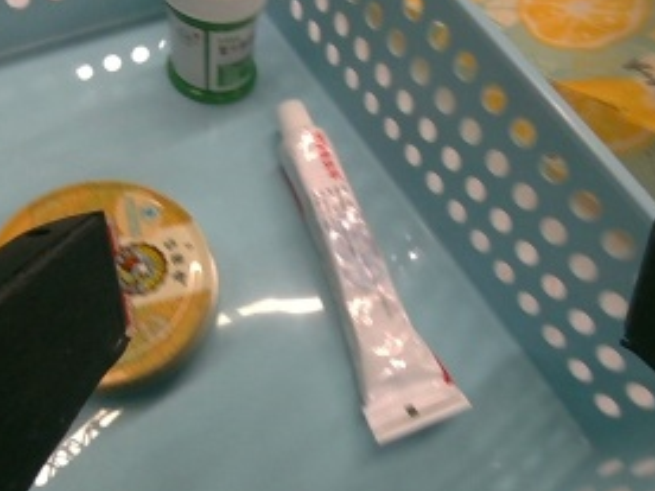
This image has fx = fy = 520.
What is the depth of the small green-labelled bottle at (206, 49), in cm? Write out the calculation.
True span ≈ 3.3 cm
Endpoints: (169, 49), (252, 49)
Span in pixels = 252 - 169 = 83 px
Distance from the camera = focal length · true span / span in pixels = 520 · 3.3 / 83 = 20.7 cm
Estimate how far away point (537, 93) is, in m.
0.152
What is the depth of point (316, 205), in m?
0.194
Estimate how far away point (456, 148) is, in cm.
18.7
